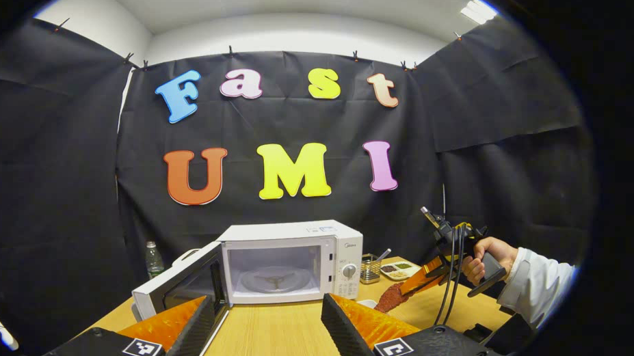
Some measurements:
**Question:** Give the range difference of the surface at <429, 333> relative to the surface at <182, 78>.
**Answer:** -85.7 cm

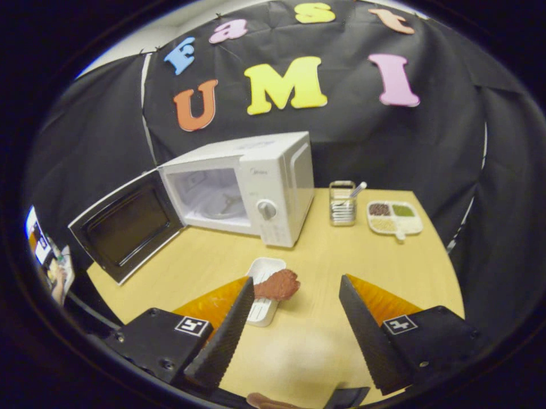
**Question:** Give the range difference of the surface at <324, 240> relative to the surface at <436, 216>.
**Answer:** -17.9 cm

